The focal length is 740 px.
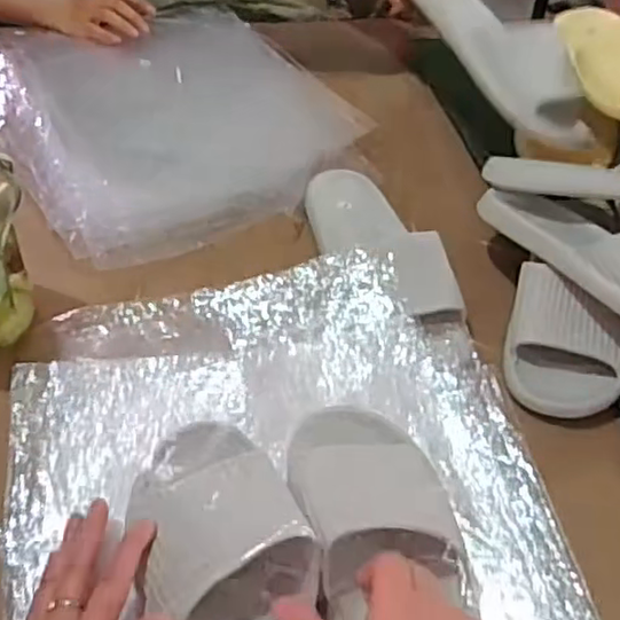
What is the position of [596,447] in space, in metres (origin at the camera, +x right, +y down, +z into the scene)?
(0.227, 0.107, 0.620)

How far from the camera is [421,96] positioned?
94.6cm

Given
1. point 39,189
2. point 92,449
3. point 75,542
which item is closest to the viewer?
point 75,542

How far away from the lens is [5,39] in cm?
91.6

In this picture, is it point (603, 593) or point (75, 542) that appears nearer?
point (75, 542)

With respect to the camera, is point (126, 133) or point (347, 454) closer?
point (347, 454)

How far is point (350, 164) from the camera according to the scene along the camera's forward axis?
829 mm

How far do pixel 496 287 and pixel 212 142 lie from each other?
35.2 cm

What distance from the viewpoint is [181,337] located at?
636 mm

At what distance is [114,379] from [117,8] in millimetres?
541

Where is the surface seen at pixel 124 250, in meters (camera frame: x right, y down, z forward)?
(-0.173, -0.056, 0.673)

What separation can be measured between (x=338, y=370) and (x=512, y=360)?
164mm

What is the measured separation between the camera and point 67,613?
456mm

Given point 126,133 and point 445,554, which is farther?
point 126,133

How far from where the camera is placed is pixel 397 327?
64.2cm

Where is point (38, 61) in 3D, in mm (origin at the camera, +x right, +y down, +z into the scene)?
(-339, -311, 878)

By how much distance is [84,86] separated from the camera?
2.773ft

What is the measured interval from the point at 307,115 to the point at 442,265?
28.3 cm

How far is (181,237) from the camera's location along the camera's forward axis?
698 millimetres

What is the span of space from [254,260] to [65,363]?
0.21m

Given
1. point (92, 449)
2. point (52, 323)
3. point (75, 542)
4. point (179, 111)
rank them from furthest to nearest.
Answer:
point (179, 111) → point (52, 323) → point (92, 449) → point (75, 542)

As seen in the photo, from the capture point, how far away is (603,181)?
27.65 inches

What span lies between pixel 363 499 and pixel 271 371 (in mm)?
145
